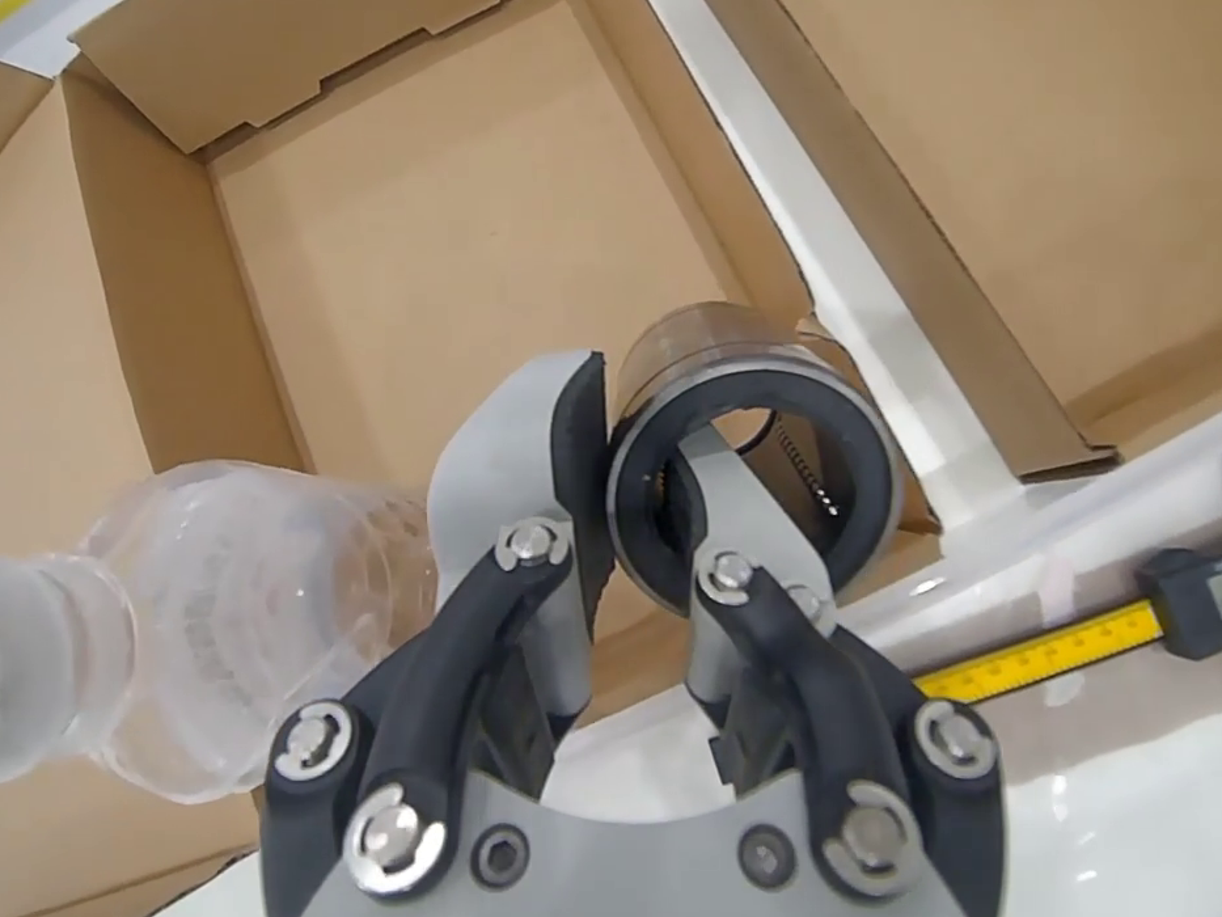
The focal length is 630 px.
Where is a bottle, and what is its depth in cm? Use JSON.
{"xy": [231, 594], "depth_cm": 10.5}
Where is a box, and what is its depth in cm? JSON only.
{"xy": [1150, 36], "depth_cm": 25.5}
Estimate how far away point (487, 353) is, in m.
0.266
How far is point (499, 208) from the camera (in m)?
0.276
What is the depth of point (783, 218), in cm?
26.3
